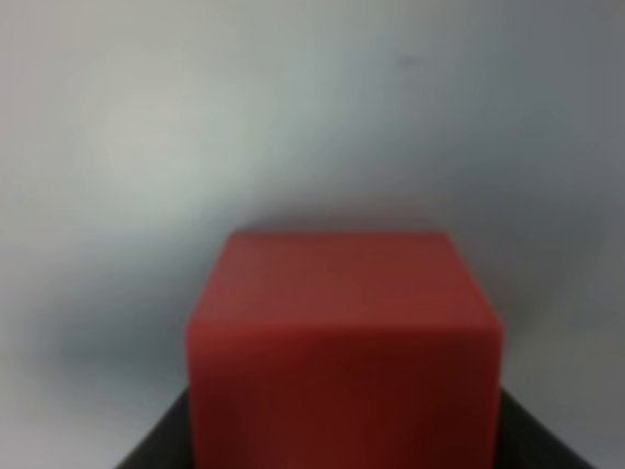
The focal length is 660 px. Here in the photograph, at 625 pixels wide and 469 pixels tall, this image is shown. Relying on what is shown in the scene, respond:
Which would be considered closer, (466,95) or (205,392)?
(205,392)

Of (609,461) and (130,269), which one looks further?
(130,269)

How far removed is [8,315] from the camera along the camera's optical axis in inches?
5.16

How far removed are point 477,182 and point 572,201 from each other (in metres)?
0.02

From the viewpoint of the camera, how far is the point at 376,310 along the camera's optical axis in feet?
0.30

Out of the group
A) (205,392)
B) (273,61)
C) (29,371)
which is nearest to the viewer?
(205,392)

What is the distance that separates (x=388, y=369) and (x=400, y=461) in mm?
14

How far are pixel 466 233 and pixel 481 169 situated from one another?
0.01m

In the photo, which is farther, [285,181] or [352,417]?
[285,181]

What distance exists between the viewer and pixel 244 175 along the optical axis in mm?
120

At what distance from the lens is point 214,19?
0.368ft

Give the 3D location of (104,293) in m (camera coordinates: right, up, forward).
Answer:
(-0.039, -0.011, 0.126)

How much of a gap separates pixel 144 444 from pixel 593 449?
65 mm

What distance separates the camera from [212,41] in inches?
4.46

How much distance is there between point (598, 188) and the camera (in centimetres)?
12.0

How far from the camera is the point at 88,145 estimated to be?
0.12 metres

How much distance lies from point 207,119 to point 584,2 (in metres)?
0.07

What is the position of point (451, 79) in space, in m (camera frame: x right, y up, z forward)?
(0.024, 0.027, 0.115)

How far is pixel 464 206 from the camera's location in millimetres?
122

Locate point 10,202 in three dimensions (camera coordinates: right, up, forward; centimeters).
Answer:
(-5.5, 0.6, 12.1)

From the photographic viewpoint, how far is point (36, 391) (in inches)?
5.34

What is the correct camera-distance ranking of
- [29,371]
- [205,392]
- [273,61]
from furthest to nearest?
1. [29,371]
2. [273,61]
3. [205,392]
